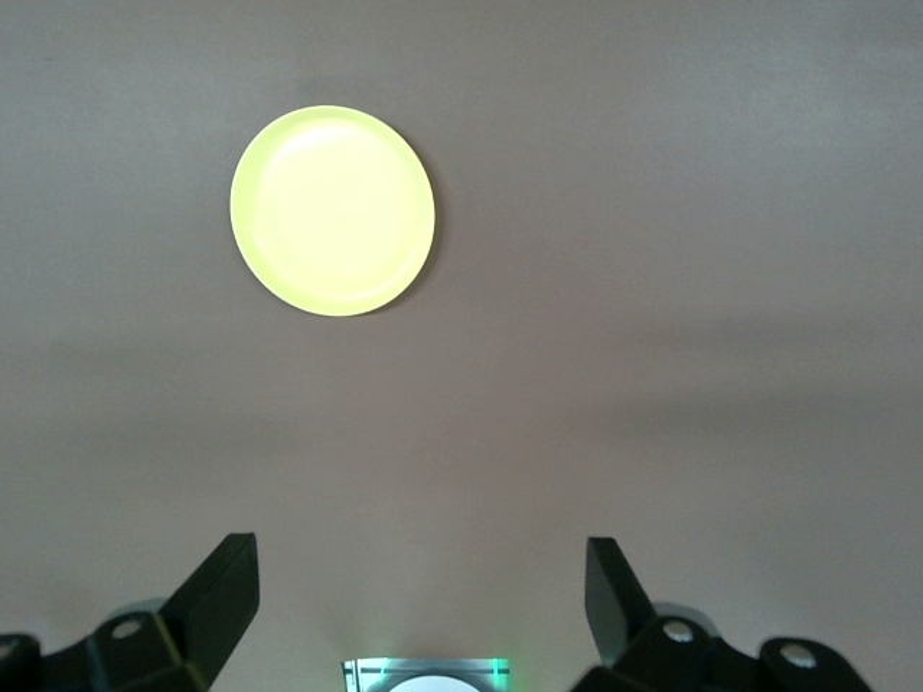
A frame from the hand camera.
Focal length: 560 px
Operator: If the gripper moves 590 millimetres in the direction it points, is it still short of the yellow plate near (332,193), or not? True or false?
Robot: False
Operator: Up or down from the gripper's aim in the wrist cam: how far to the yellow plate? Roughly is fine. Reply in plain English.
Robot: Nudge it 160 millimetres up.
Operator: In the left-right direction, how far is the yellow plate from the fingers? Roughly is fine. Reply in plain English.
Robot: Best guess: 108 millimetres to the left.
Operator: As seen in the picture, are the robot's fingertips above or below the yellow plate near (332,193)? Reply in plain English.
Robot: The robot's fingertips appear below the yellow plate near (332,193) in the picture.
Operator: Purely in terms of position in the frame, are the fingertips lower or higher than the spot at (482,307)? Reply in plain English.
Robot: The fingertips are lower in the frame.
